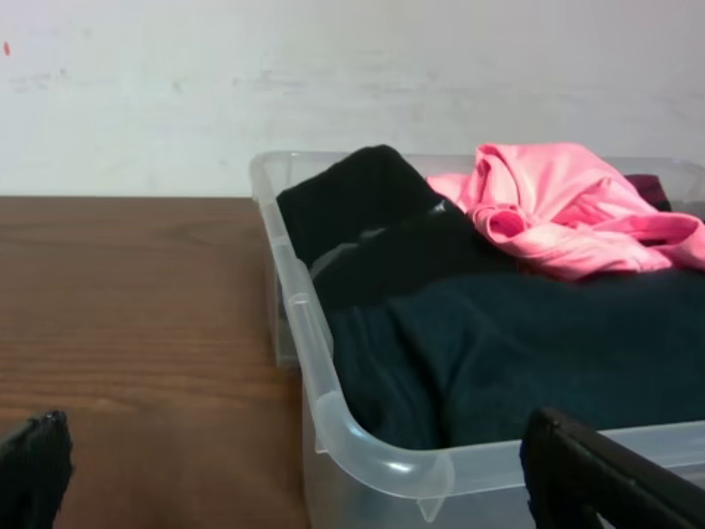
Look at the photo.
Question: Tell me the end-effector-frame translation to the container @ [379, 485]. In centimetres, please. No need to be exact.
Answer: You'd move 3cm to the right, 4cm down and 2cm forward.

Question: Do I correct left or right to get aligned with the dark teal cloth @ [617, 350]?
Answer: Right for the dark teal cloth @ [617, 350].

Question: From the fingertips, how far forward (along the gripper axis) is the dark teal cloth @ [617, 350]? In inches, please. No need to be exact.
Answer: 4in or so.

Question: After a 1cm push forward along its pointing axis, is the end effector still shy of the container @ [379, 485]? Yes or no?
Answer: Yes

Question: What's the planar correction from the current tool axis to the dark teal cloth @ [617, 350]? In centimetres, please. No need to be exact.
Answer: Shift 14cm to the right and 5cm down.

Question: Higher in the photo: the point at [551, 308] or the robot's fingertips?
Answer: The point at [551, 308] is higher in the photo.

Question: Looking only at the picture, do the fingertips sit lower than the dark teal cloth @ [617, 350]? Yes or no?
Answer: Yes.

